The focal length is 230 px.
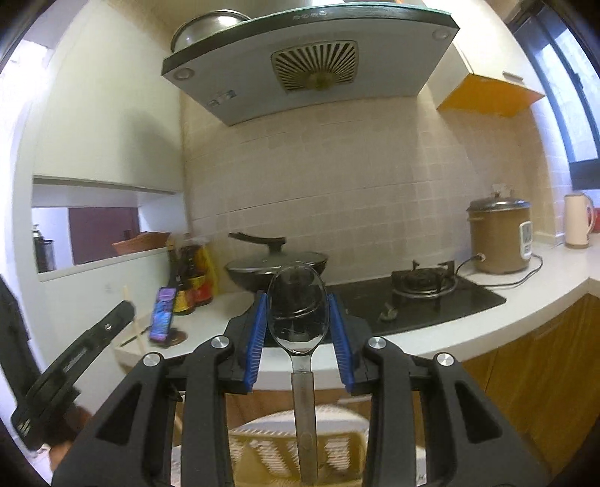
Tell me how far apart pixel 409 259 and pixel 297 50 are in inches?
34.89

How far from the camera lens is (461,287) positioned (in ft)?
1.75

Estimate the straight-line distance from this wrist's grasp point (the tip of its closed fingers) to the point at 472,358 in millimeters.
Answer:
449

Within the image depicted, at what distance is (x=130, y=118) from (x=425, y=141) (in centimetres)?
120.2

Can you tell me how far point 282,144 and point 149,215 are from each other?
2.488ft

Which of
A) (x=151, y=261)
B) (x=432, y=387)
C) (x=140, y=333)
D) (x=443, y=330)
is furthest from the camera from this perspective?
(x=151, y=261)

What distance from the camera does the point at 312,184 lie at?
91.2 cm

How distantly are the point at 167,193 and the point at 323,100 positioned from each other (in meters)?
0.80

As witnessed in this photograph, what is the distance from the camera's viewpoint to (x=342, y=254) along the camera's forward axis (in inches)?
36.37

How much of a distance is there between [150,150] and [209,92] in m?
0.35

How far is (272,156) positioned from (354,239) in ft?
1.59

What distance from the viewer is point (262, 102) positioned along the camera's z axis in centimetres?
81.7

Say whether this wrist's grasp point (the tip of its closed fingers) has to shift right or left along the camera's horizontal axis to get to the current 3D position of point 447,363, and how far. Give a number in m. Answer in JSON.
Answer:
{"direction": "right", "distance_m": 0.054}

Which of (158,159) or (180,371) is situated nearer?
(180,371)

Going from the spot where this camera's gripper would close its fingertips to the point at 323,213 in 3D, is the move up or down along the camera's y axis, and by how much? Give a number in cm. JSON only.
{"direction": "up", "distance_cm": 16.0}

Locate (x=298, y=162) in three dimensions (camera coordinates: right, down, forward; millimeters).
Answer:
(-3, -336, 910)

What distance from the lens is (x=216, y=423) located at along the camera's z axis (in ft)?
0.15

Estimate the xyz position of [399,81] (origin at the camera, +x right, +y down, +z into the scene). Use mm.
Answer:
(404, -657, 694)

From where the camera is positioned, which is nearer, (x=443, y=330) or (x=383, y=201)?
(x=443, y=330)

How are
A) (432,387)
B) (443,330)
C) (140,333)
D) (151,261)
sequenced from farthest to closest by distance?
(151,261)
(140,333)
(443,330)
(432,387)

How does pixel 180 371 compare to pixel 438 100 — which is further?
pixel 438 100

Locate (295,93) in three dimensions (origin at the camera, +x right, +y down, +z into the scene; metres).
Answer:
(-0.016, -0.622, 0.812)

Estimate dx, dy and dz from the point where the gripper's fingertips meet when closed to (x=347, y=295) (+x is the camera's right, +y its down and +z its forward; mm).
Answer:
(150, 125, 579)

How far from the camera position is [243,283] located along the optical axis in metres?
0.62

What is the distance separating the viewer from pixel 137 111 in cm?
64.1

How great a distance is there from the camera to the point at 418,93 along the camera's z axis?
0.76m

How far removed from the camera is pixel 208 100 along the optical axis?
0.68 meters
